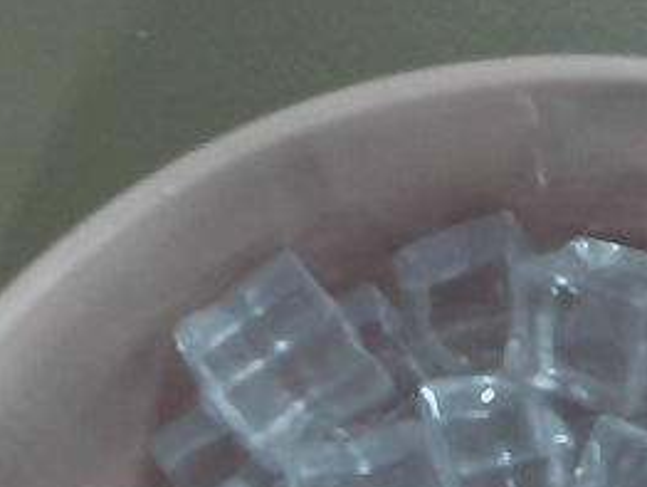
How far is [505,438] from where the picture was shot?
17.7cm

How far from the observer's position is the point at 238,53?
0.806ft

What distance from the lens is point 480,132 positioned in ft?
0.51

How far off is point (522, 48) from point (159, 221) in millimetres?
118

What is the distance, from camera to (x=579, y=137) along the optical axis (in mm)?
157

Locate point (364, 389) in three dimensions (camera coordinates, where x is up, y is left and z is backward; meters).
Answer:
(-0.023, -0.006, -0.179)

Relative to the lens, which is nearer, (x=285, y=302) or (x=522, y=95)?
(x=522, y=95)

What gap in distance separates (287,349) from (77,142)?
0.09 m

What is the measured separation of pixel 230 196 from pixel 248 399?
3.9cm

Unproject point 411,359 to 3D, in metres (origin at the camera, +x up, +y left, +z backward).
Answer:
(-0.018, -0.014, -0.181)

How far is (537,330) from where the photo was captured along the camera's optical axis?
0.18 m

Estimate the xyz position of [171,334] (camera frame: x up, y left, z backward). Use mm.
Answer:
(-14, 23, -178)

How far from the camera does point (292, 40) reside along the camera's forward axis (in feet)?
0.81

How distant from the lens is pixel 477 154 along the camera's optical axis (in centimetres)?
16.1

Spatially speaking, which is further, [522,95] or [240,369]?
[240,369]

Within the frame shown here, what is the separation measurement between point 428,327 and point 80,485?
6.1 cm

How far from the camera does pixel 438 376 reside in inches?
7.12

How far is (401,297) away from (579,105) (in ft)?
0.15

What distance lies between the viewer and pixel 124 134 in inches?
9.64

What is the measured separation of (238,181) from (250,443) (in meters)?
0.05
